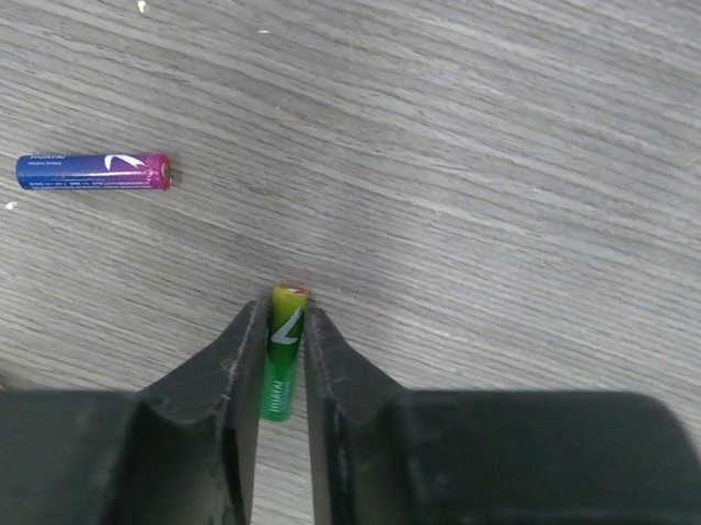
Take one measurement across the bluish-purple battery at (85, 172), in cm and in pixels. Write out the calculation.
True span ≈ 4.4 cm
Edges: (15, 172), (170, 172)
Apparent span = 170 - 15 = 155 px
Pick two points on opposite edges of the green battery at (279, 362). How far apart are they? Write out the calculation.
True span ≈ 4.3 cm
Edges: (270, 420), (291, 285)
Apparent span = √((291 - 270)² + (420 - 285)²) = 137 px
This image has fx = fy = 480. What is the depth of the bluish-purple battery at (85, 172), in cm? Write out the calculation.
Distance from the camera = focal length · true span / apparent span = 480 · 4.4 / 155 = 13.6 cm
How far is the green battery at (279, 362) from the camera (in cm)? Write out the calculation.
Distance from the camera = focal length · true span / apparent span = 480 · 4.3 / 137 = 15.1 cm
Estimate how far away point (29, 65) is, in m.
0.141
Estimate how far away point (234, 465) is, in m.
0.072
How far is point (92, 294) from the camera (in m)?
0.152
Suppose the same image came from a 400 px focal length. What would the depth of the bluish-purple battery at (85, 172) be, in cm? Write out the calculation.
Distance from the camera = focal length · true span / apparent span = 400 · 4.4 / 155 = 11.4 cm
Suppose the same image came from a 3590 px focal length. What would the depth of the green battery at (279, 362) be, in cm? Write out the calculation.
Distance from the camera = focal length · true span / apparent span = 3590 · 4.3 / 137 = 112.7 cm
